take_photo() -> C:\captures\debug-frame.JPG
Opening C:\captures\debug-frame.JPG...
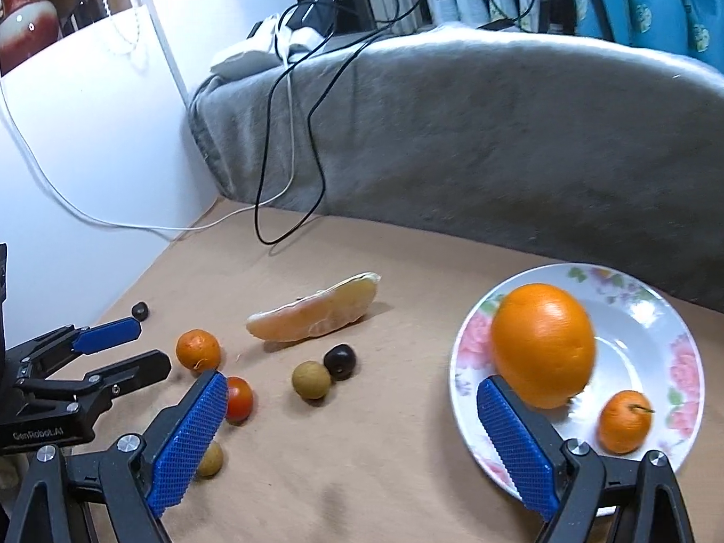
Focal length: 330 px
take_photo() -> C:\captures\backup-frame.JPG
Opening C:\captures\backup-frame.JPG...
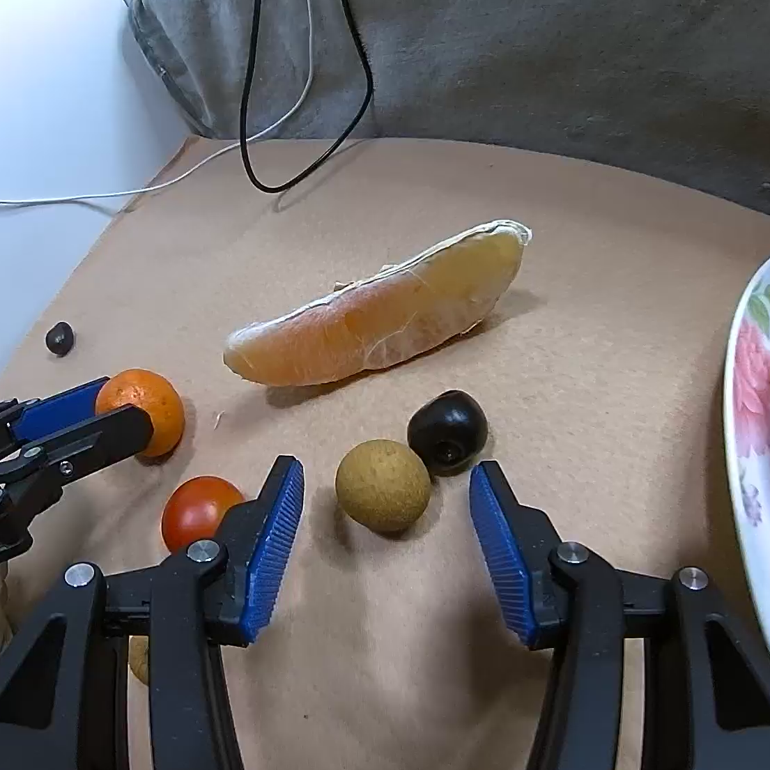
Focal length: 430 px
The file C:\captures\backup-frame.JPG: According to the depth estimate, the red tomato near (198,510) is 12.0 cm from the camera.
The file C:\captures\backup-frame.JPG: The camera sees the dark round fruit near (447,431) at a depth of 11.9 cm.
